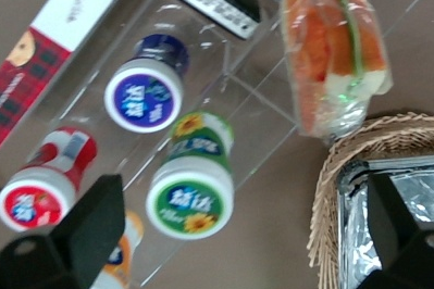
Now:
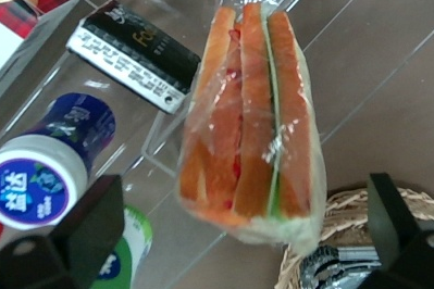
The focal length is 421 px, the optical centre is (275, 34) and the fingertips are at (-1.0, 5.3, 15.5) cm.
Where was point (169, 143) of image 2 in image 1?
[243, 65]
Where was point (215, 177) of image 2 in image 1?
[315, 55]
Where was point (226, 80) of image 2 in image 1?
out of view
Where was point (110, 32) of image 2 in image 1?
out of view
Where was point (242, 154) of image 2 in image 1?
[329, 40]
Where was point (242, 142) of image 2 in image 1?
[328, 32]
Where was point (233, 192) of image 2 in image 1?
[326, 64]
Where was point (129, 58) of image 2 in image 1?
out of view
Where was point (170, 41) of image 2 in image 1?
out of view
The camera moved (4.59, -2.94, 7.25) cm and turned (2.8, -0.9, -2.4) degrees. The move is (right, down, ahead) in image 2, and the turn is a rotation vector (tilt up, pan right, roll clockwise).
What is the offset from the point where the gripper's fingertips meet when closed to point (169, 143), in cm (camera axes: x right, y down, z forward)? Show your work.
In image 1: (243, 65)
Lens distortion: small
Without the rotation = (243, 65) rotated by (-2.8, 0.9, 2.4) degrees = (248, 84)
Parallax in x = 248 - 169 = 79 px
Pixels from centre = 248 - 275 = -27 px
Depth = (focal length * move right - pixels from centre * move ahead) / parallax = (421 * 4.59 - (-27) * 7.25) / 79 = (1932.39 - (-195.75)) / 79 = 2128.14 / 79 = 26.9 cm
Right of the camera = (x - centre x) * depth / focal length = (169 - 275) * 26.9 / 421 = -6.8 cm
Down from the camera = (y - centre y) * depth / focal length = (143 - 34) * 26.9 / 421 = 7.0 cm
From the fingertips = (right, down, depth) - fingertips = (-6.8, 7.0, 26.9) - (-1.0, 5.3, 15.5) = (-5.8, 1.7, 11.4) cm
Is that point where the fingertips would close? no
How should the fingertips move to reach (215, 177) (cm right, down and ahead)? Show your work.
In image 1: (315, 55)
Lens distortion: small
Without the rotation = (315, 55) rotated by (-2.8, 0.9, 2.4) degrees = (320, 78)
Parallax in x = 320 - 215 = 105 px
Pixels from centre = 320 - 275 = 45 px
Depth = (focal length * move right - pixels from centre * move ahead) / parallax = (421 * 4.59 - 45 * 7.25) / 105 = (1932.39 - 326.25) / 105 = 1606.14 / 105 = 15.3 cm
Right of the camera = (x - centre x) * depth / focal length = (215 - 275) * 15.3 / 421 = -2.2 cm
Down from the camera = (y - centre y) * depth / focal length = (177 - 34) * 15.3 / 421 = 5.2 cm
From the fingertips = (right, down, depth) - fingertips = (-2.2, 5.2, 15.3) - (-1.0, 5.3, 15.5) = (-1.2, -0.1, -0.2) cm
Is that point where the fingertips would close? yes
